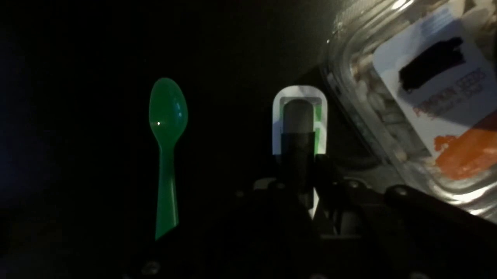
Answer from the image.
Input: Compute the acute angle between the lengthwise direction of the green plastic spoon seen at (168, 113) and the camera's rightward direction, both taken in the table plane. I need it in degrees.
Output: Approximately 90 deg.
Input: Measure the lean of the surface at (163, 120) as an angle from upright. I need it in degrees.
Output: Approximately 87 deg.
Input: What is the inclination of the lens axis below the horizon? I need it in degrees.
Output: Approximately 82 deg.
